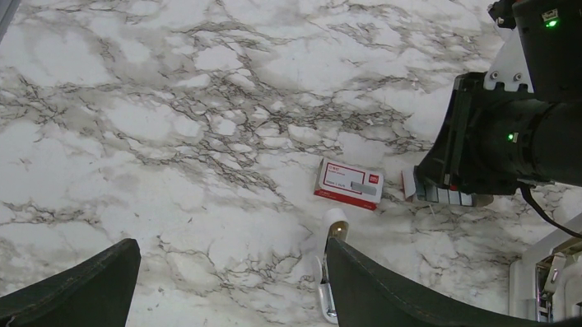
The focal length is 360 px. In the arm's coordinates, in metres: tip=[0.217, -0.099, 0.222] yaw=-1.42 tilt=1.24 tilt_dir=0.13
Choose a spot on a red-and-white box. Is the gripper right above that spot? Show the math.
Red-and-white box: at (349, 184)
Where the gripper would land: (226, 300)
Gap right in the image ≈ 0.127 m
Gap up in the image ≈ 0.117 m
Image right, in the arm's axes = (cos(yaw), sin(yaw)) = (cos(-1.42), sin(-1.42)) = (0.150, -0.989)
Image up, in the arm's axes = (-sin(yaw), cos(yaw)) = (0.989, 0.150)
Move = gap right * image right + gap up * image up = 0.127 * (0.150, -0.989) + 0.117 * (0.989, 0.150) = (0.135, -0.108) m
New position = tip + move = (0.217, -0.099) + (0.135, -0.108) = (0.352, -0.207) m
Length of the move = sqrt(0.135^2 + (-0.108)^2) = 0.173 m
Lined up (within 0.02 m)? 0.173 >= 0.02, so no
